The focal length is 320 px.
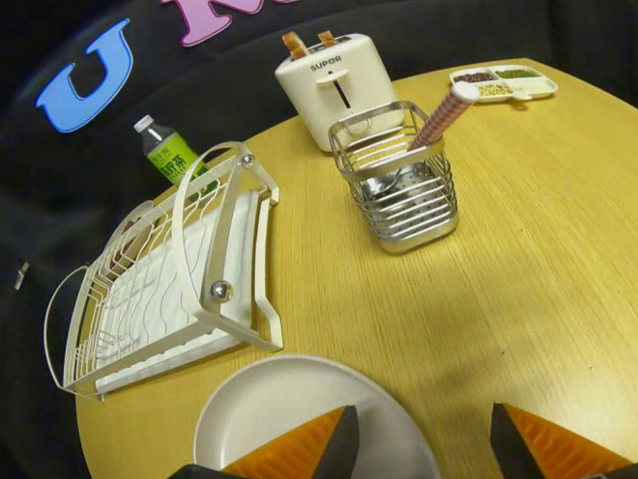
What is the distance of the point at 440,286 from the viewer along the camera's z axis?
0.20m

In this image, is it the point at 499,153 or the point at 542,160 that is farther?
the point at 499,153

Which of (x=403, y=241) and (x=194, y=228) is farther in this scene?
(x=194, y=228)

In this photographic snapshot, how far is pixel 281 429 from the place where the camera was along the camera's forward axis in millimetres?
177

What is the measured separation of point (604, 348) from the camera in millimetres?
112

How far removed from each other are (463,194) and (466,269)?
8.6 centimetres

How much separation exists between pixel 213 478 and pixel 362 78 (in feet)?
1.25

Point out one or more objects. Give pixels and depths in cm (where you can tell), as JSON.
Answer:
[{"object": "green-labelled bottle", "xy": [169, 154]}, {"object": "wooden table", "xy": [591, 267], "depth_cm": 14.7}, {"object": "divided snack tray", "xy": [504, 81], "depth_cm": 33.3}, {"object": "wire basket", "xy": [399, 182]}, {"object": "cream toaster", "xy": [336, 83], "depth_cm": 31.1}, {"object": "white plate", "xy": [280, 408], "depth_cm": 18.6}]

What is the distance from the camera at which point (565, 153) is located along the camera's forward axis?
223 mm

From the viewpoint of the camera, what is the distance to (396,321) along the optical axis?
0.20 m

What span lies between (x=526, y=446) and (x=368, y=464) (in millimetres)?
106

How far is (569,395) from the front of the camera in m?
0.11

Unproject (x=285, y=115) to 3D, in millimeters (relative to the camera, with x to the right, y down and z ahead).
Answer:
(-93, -307, 646)

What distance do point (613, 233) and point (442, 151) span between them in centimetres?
14.3

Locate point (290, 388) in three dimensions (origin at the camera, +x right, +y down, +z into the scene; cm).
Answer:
(-2.5, 11.0, 19.1)

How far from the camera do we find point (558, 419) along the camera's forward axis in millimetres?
103

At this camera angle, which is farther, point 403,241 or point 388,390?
point 403,241

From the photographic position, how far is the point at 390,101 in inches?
13.40
